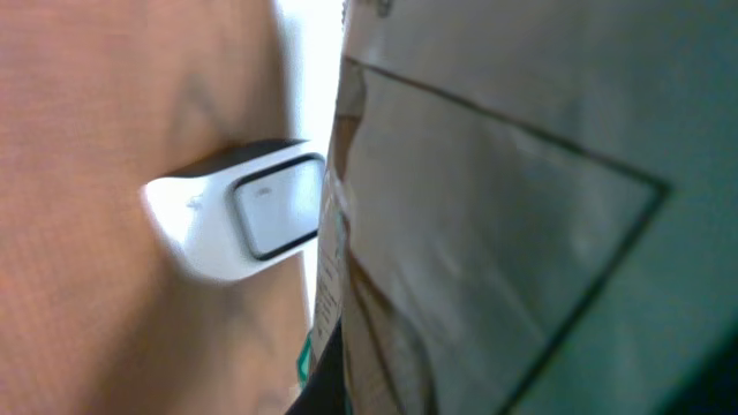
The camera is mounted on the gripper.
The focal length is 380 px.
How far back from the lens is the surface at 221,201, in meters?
Along the camera's viewing axis, the surface at 221,201 is 0.261 m out.
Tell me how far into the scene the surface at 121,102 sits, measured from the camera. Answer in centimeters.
The surface at 121,102 is at a depth of 25.8 cm.
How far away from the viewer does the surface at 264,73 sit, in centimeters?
The surface at 264,73 appears at a camera distance of 35.9 cm.
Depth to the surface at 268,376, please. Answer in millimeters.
The surface at 268,376 sits 428 mm from the camera.
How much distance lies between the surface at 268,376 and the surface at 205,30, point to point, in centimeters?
The surface at 268,376 and the surface at 205,30 sit about 36.2 cm from each other.
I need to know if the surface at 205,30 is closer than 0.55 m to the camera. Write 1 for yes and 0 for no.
1
